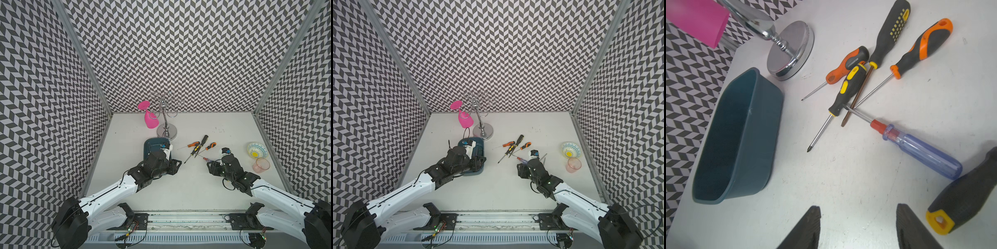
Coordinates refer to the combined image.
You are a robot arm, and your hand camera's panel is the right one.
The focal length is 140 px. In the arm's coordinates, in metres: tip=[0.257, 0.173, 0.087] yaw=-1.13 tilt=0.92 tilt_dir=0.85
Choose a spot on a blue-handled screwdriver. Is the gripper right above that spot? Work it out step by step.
Blue-handled screwdriver: pixel (920, 151)
Where the gripper would land: (880, 199)
Offset right in the picture ≈ 0.047 m
Offset up in the picture ≈ 0.044 m
Picture right, in the arm's axes = (cos(yaw), sin(yaw)) = (cos(-1.13), sin(-1.13)) = (0.427, -0.904)
Picture up, in the arm's axes = (-sin(yaw), cos(yaw)) = (0.904, 0.427)
Move = offset right × picture right + offset up × picture up = 0.047 × (0.427, -0.904) + 0.044 × (0.904, 0.427) = (0.060, -0.024) m
Target = tip + move = (0.257, 0.173) + (0.060, -0.024) = (0.317, 0.149) m
Distance to move = √(0.060² + (-0.024)²) = 0.065 m
Lined up (within 0.02 m)? 0.065 ≥ 0.02, so no
